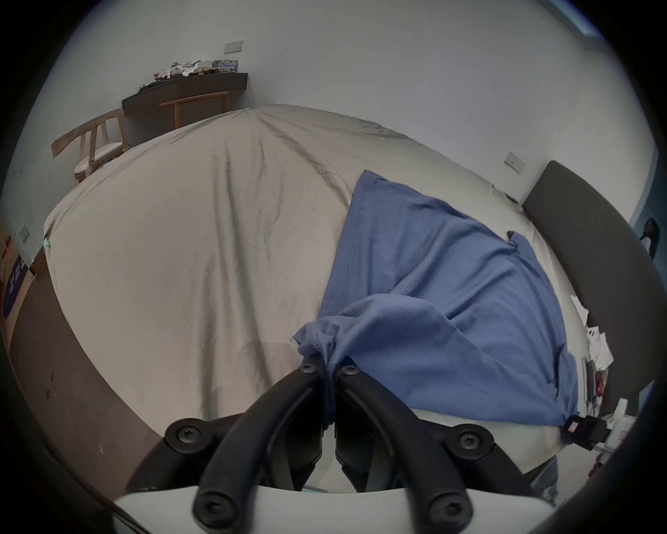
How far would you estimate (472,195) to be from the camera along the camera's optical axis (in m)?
0.60

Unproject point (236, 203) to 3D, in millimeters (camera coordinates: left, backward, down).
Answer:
(140, -251, -93)

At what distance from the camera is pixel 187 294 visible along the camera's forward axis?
6.09 inches

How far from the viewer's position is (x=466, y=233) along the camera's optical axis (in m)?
0.31

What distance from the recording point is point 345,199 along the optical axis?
316 millimetres

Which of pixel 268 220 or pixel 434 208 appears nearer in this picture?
pixel 268 220

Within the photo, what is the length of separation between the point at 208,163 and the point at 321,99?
1.14 meters

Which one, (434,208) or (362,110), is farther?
(362,110)

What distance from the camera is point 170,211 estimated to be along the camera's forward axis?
0.703 ft

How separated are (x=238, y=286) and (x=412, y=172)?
0.57m

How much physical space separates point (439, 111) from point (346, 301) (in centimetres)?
137.2

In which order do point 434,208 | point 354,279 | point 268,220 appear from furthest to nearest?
1. point 434,208
2. point 268,220
3. point 354,279

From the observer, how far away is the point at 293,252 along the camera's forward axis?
0.22 m

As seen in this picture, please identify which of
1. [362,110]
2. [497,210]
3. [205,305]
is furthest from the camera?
[362,110]

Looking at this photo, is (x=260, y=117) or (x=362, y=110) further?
(x=362, y=110)

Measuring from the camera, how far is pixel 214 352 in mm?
132

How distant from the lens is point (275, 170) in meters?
0.33

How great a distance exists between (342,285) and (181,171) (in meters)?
0.39

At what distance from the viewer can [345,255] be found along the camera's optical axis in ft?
0.75

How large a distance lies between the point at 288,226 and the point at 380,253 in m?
0.12

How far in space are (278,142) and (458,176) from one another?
779mm

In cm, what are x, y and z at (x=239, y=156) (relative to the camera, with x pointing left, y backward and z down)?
(20.4, -35.4, -24.2)

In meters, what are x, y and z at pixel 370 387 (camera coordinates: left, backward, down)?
(-0.015, -0.069, 0.048)
